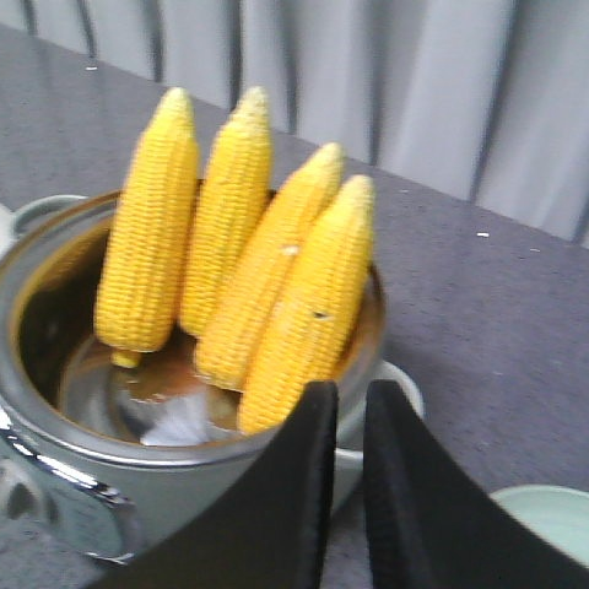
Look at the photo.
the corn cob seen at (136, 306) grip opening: 1.9 inches.
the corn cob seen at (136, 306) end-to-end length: 7.6 inches.
